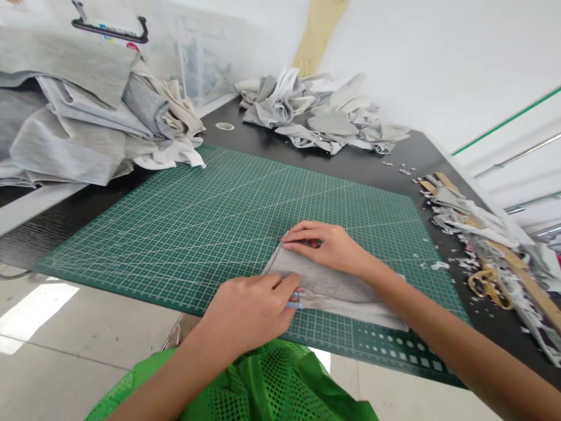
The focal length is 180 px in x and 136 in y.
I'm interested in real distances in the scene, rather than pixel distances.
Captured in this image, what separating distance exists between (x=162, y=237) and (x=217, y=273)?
0.113 meters

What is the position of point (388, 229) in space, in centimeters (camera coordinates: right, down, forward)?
(22.4, 5.4, 42.2)

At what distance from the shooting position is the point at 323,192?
45.1 cm

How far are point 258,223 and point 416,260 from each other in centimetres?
31.4

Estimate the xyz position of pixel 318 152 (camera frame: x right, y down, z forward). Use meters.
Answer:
(0.122, -0.259, 0.626)

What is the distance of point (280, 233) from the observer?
12.86 inches

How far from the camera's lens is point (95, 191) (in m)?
0.277

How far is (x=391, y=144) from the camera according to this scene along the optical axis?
738 millimetres

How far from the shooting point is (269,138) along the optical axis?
0.638 metres

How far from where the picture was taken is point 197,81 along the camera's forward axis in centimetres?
52.0

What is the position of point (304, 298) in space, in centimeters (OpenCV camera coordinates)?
(2.8, 14.4, 23.1)

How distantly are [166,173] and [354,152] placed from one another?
661mm

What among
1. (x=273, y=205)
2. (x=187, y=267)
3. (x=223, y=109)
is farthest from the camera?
(x=223, y=109)

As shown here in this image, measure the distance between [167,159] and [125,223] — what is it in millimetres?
196

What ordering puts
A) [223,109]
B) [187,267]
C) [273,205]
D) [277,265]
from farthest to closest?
[223,109]
[273,205]
[277,265]
[187,267]

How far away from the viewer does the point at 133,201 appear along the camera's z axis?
0.278 metres

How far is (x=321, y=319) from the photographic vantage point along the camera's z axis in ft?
0.824

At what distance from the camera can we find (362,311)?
0.856 ft

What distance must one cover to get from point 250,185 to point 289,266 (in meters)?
0.234

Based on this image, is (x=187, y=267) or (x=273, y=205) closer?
(x=187, y=267)

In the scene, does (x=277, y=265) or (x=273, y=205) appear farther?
(x=273, y=205)

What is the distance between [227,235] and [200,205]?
9.5 centimetres
